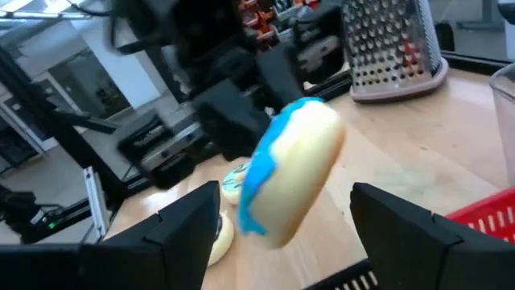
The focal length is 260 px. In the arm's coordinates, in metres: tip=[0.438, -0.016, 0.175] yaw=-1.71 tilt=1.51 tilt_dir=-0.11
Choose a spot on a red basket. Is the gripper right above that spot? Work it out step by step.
Red basket: pixel (487, 216)
Where the gripper would land: (284, 191)
Offset right in the image: about 0.113 m
Offset up in the image: about 0.057 m (as if seen from straight overhead; perspective puts the point's pixel below the landing spot)
Image right, in the arm's axes = (cos(yaw), sin(yaw)) = (cos(-1.71), sin(-1.71)) = (-0.139, -0.990)
Image up, in the arm's axes = (-sin(yaw), cos(yaw)) = (0.990, -0.139)
Move = offset right * image right + offset up * image up = 0.113 * (-0.139, -0.990) + 0.057 * (0.990, -0.139) = (0.041, -0.120) m
New position = tip + move = (0.438, -0.016) + (0.041, -0.120) = (0.479, -0.136) m
Length of the move = sqrt(0.041^2 + (-0.120)^2) = 0.127 m
Lined up (within 0.02 m)? 0.127 >= 0.02, so no
